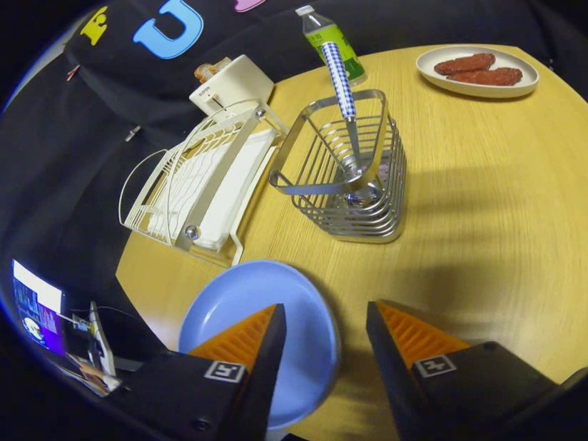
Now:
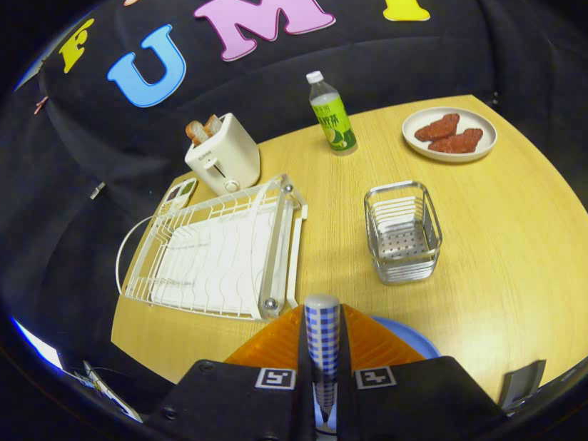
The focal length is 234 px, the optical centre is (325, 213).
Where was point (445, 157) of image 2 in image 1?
[464, 88]
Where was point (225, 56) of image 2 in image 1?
[238, 8]
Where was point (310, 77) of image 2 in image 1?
[299, 10]
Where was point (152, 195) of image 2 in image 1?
[185, 134]
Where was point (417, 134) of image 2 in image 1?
[436, 67]
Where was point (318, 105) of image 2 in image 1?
[310, 34]
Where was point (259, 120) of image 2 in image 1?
[280, 60]
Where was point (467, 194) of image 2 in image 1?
[485, 134]
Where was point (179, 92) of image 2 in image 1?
[200, 42]
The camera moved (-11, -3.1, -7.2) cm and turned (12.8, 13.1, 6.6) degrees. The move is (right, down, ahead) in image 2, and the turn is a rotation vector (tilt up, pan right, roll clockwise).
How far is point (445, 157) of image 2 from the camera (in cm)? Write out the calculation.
Same point in image 1: (464, 88)
Lens distortion: too large to triangulate
Depth by eye ≈ 35.9 cm
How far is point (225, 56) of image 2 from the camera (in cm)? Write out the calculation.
Same point in image 1: (238, 8)
Lens distortion: too large to triangulate
Depth by eye ≈ 47.9 cm
